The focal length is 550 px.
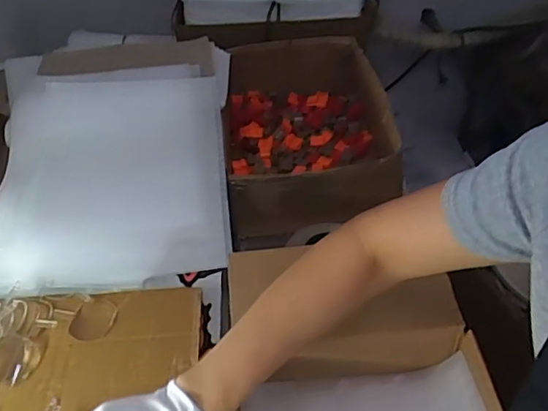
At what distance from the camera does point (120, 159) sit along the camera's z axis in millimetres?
784

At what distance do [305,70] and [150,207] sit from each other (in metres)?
0.605

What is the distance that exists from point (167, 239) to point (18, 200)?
0.760ft

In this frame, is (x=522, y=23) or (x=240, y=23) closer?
(x=240, y=23)

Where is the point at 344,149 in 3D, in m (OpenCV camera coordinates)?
(0.137, -0.109, 1.064)

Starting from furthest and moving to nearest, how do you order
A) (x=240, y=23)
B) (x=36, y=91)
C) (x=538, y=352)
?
1. (x=240, y=23)
2. (x=36, y=91)
3. (x=538, y=352)

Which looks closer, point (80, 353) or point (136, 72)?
point (80, 353)

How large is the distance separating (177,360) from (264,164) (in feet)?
1.719

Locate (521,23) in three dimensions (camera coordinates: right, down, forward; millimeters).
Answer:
(884, -649, 1955)

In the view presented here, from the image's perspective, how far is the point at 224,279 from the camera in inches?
25.77

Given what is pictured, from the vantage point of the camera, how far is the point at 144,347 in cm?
58.0

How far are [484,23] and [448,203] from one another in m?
1.784

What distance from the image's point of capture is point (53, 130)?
0.818m

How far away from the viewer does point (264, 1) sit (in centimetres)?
132.6

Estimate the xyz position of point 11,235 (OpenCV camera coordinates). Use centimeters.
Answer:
(-32.4, 3.7, 67.6)

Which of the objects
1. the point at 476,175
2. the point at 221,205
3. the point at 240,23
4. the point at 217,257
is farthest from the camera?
the point at 240,23

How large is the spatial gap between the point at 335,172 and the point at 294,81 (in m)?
0.428

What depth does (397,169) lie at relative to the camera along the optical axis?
2.707 feet

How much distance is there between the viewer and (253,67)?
1.143 meters

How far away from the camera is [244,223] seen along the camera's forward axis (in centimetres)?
87.6

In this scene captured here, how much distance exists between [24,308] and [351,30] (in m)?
1.088

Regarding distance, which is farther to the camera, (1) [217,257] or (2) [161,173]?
(2) [161,173]

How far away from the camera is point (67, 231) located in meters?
0.684
